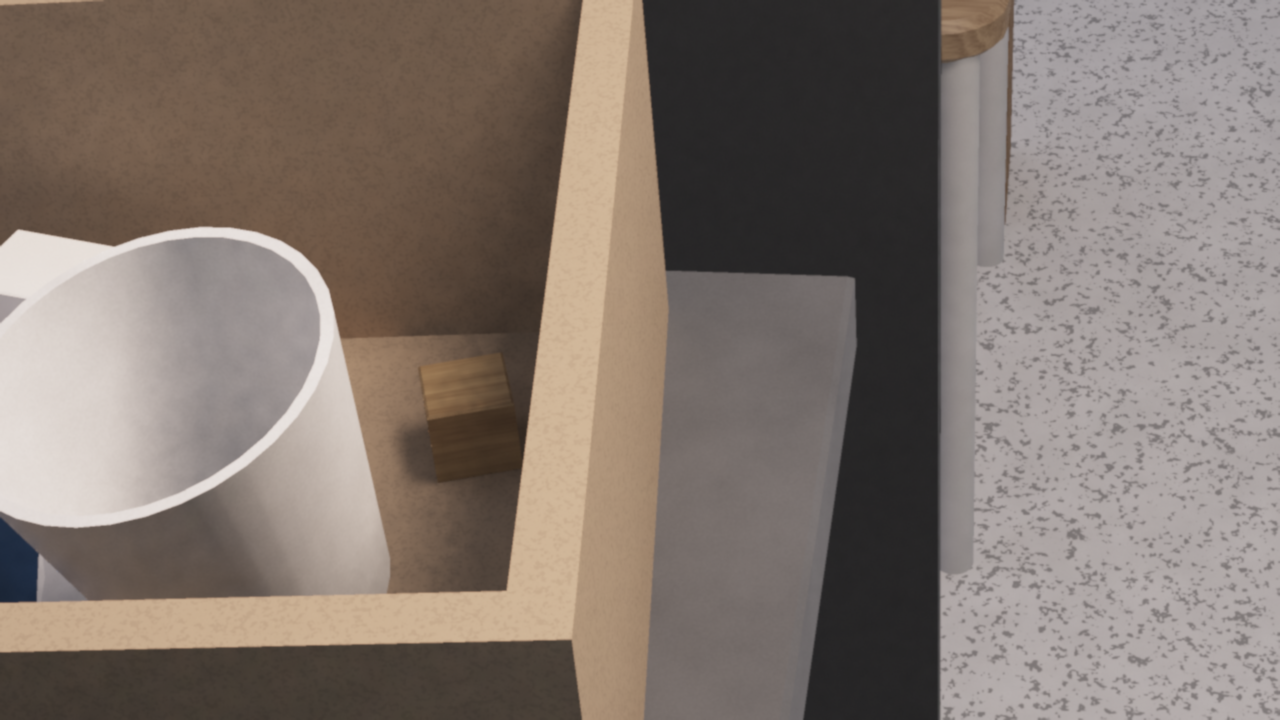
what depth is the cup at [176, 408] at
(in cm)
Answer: 57.4 cm.
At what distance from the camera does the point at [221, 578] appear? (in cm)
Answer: 51.4 cm.
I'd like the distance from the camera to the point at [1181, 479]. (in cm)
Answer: 179.9 cm.
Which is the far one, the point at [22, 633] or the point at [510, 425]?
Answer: The point at [510, 425].
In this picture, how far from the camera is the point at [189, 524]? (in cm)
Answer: 49.5 cm.
